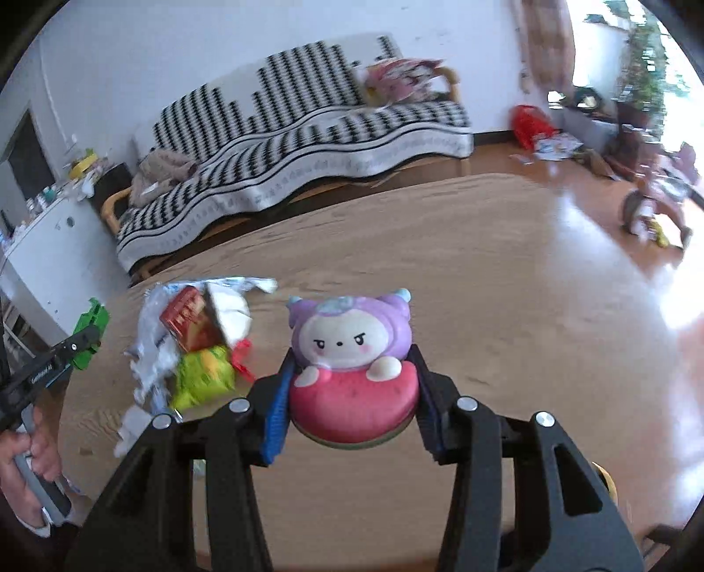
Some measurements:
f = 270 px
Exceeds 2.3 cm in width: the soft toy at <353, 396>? yes
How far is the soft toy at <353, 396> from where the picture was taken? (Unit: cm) 8.5 cm
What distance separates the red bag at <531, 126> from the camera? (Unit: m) 1.414 m
